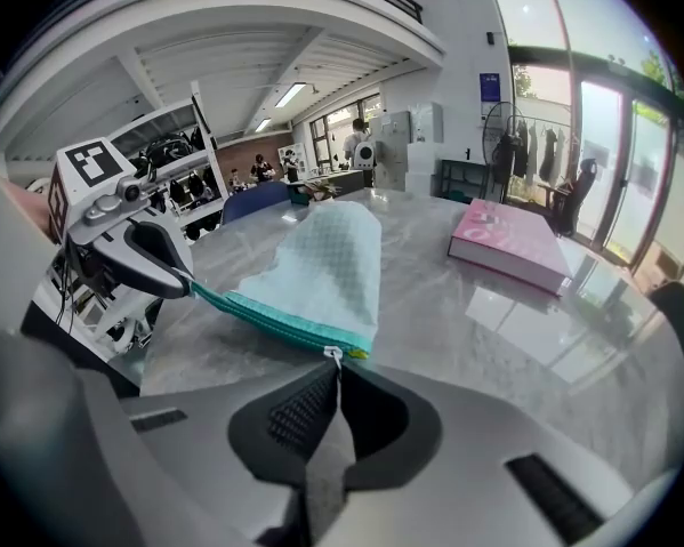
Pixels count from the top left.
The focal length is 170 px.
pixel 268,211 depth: 0.55 m
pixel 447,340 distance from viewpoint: 0.12 m
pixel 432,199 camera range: 0.42 m
